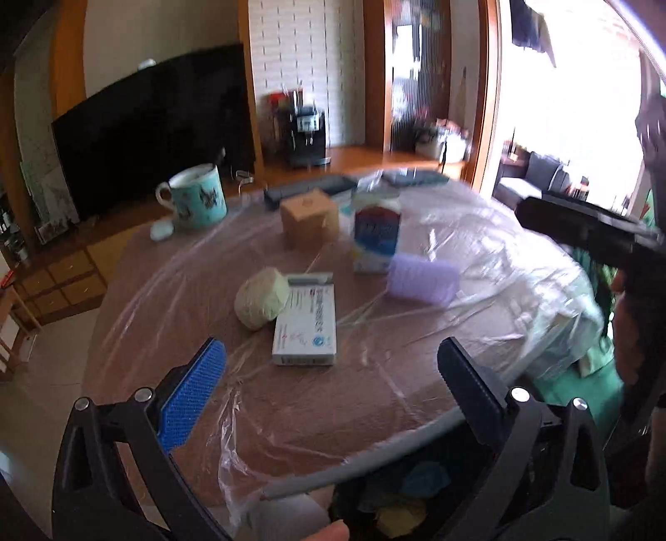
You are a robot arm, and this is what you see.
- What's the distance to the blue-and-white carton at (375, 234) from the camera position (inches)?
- Roughly 9.4 inches
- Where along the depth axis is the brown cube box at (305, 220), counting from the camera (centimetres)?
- Roughly 28.3 centimetres
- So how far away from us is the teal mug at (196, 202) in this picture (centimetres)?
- Roughly 32.6 centimetres
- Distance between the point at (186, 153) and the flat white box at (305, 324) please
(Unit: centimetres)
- Roughly 138.0 centimetres
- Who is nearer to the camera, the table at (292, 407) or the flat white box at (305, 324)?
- The table
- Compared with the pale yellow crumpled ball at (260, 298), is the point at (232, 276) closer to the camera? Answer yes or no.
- No
